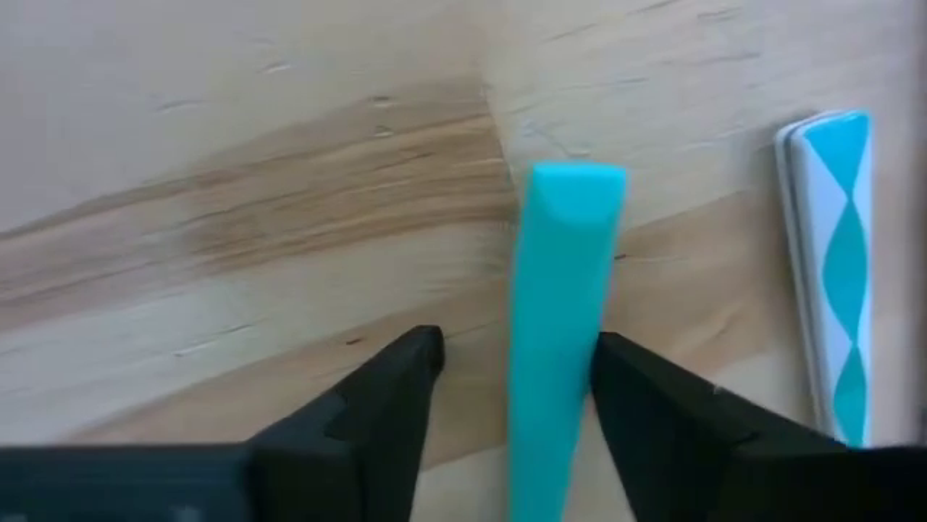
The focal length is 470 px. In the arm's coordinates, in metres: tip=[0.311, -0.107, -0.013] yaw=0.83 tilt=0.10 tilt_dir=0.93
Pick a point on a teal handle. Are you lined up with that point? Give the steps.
Teal handle: at (558, 319)
Where the gripper would land: (510, 347)
Offset right in the image: about 0.008 m
Offset up in the image: about 0.010 m
Image right, in the arm's axes = (cos(yaw), sin(yaw)) = (cos(0.83), sin(0.83)) = (0.675, 0.738)
Image up, in the arm's axes = (-sin(yaw), cos(yaw)) = (-0.738, 0.675)
Move = offset right * image right + offset up * image up = 0.008 * (0.675, 0.738) + 0.010 * (-0.738, 0.675) = (-0.002, 0.013) m
New position = tip + move = (0.311, -0.107) + (-0.002, 0.013) = (0.309, -0.094) m
Distance to move = sqrt((-0.002)^2 + 0.013^2) = 0.013 m
Lined up (within 0.02 m)? 0.013 < 0.02, so yes
